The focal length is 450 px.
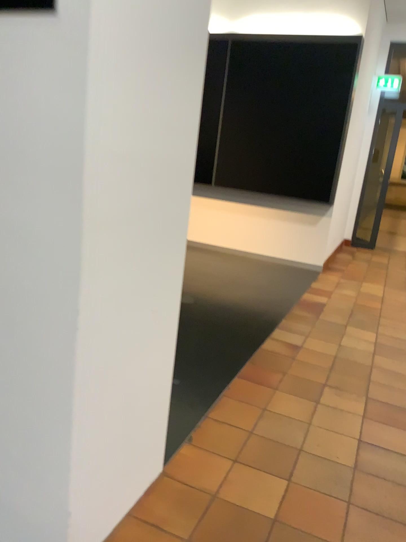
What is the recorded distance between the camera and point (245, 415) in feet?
7.68

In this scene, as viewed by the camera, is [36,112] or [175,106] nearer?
[36,112]

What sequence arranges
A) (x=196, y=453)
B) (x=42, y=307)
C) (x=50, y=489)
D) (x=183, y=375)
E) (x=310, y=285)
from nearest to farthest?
1. (x=42, y=307)
2. (x=50, y=489)
3. (x=196, y=453)
4. (x=183, y=375)
5. (x=310, y=285)

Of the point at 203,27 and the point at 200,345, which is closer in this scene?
the point at 203,27

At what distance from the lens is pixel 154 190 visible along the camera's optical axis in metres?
1.40

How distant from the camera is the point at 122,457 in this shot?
1538 millimetres

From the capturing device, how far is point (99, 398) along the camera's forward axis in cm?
134

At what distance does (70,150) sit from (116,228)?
0.26 meters

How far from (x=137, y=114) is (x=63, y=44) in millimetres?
274

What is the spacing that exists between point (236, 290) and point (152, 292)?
2.85 metres

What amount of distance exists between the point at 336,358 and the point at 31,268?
2.50m

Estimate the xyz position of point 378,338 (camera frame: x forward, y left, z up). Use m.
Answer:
(3.57, -1.40, -0.58)

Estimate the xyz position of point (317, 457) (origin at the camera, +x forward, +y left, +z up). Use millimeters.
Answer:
(2068, -528, -883)

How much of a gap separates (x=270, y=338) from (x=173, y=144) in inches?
86.5

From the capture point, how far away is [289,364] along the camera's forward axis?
296 cm

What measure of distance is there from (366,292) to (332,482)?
3.12 meters

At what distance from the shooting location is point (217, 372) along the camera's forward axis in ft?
9.09

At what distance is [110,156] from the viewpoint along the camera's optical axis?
1145mm

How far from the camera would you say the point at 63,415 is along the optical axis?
1216 mm

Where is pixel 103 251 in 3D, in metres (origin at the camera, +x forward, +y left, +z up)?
(1.20, 0.26, 0.03)

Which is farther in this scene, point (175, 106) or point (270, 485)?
point (270, 485)

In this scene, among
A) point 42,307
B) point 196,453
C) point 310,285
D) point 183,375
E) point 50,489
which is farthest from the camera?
point 310,285

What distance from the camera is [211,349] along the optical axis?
3.08 metres
